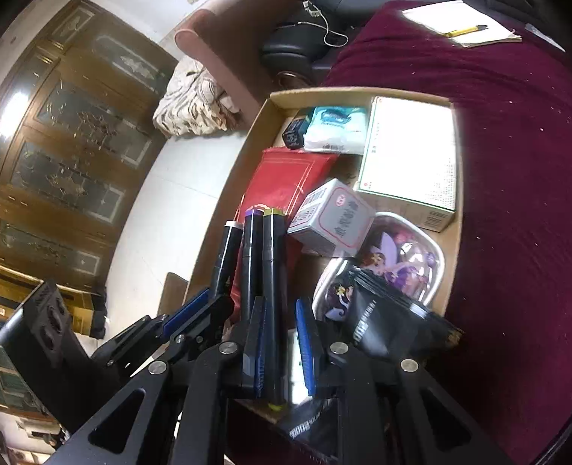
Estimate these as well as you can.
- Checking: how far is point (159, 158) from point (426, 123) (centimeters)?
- ~295.7cm
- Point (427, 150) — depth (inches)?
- Depth: 5.4in.
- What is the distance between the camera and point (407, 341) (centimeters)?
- That's 9.5cm.
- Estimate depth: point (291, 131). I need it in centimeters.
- The depth is 20.0cm.
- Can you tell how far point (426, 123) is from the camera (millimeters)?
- It's roughly 143mm from the lens.
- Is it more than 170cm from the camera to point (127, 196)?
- Yes
